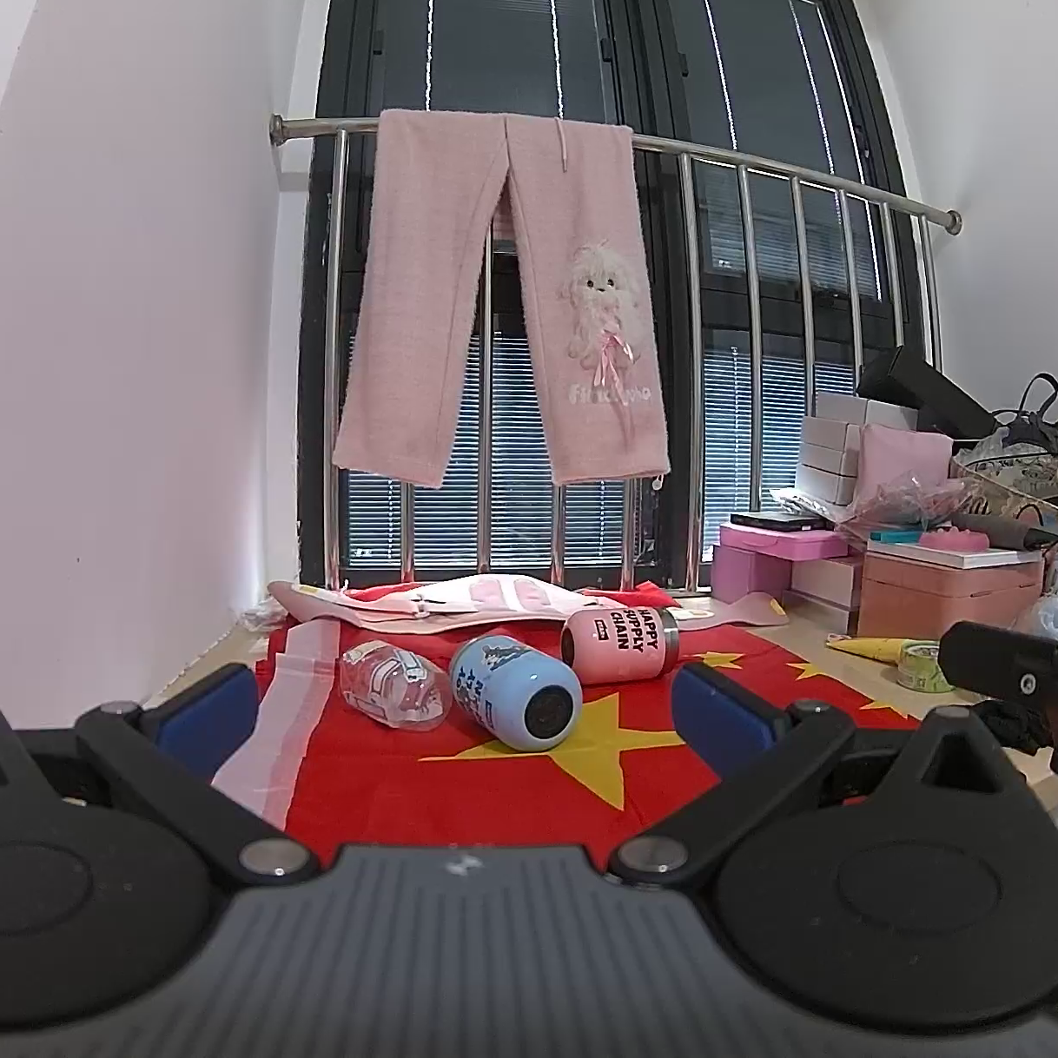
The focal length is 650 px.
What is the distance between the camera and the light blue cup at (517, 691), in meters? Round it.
0.50 m
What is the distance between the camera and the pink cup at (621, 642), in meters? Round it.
0.66 m
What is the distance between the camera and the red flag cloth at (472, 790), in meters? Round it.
0.44 m
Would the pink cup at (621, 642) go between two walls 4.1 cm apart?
no
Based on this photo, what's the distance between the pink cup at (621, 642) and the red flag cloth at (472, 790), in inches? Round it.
11 in
